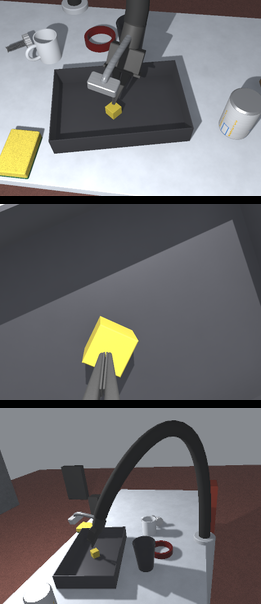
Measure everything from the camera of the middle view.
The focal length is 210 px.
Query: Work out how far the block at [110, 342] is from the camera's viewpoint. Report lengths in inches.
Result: About 5.4 in from the camera.
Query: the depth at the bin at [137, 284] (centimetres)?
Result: Around 16.4 cm.
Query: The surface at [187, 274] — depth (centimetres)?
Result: Maybe 16.9 cm.
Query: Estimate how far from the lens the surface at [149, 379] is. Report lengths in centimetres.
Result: About 17.7 cm from the camera.
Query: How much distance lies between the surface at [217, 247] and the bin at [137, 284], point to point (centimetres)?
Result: I'd say 7.2 cm.
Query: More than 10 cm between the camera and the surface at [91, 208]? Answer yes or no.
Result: Yes.
